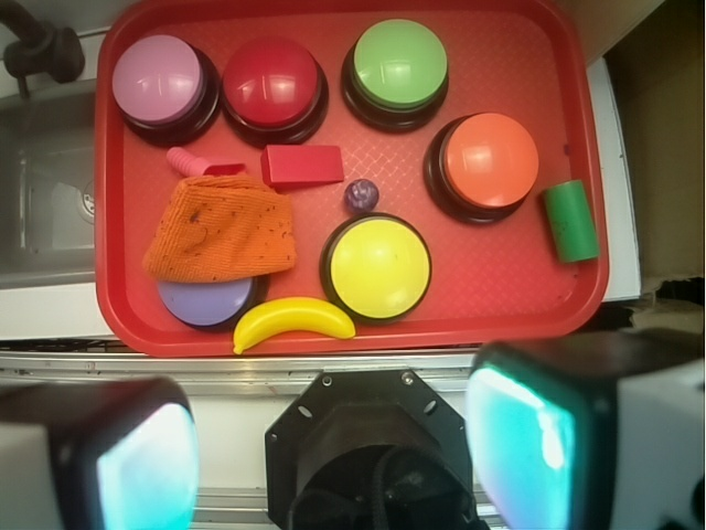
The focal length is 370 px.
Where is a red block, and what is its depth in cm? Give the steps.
Location: (290, 166)
Opposite edges: (261, 166), (342, 166)
Apparent size = 342 - 261 = 81 px
True size ≈ 6.3 cm
Distance = focal length * true size / apparent size = 370 * 6.3 / 81 = 28.8 cm
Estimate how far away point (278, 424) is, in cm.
28.5
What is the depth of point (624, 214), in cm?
29.8
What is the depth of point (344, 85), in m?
0.284
